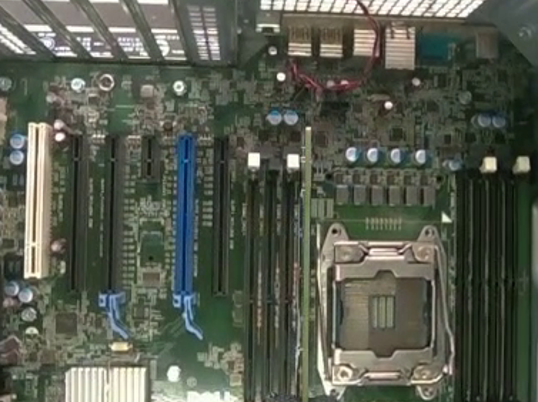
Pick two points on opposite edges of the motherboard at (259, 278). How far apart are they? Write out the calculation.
Real size ~ 30.4 cm
Endpoints: (4, 291), (527, 266)
Size in the image = sqrt((527 - 4)**2 + (291 - 266)**2) = 524 px
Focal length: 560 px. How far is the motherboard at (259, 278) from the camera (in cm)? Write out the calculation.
Distance from the camera = focal length * real size / size in the image = 560 * 30.4 / 524 = 32.5 cm
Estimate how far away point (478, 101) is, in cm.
34.0
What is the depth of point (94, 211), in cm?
32.2
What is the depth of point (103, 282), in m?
0.317
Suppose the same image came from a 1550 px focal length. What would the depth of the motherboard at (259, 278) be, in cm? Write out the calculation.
Distance from the camera = focal length * real size / size in the image = 1550 * 30.4 / 524 = 89.9 cm
